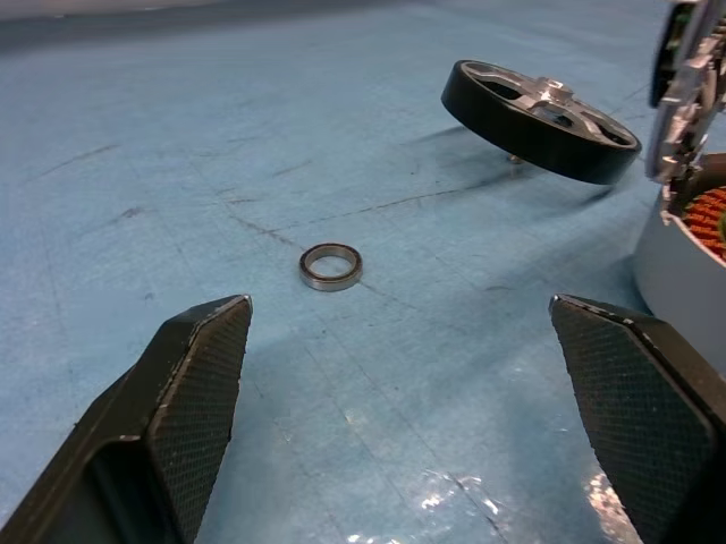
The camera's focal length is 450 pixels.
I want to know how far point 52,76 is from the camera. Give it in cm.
29.2
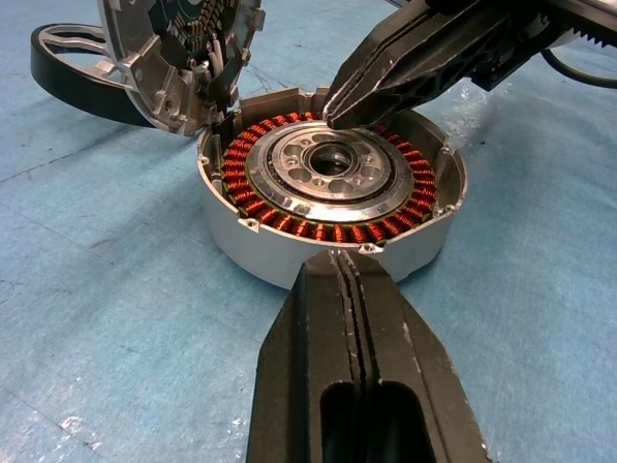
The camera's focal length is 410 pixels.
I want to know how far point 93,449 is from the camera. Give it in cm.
9.9
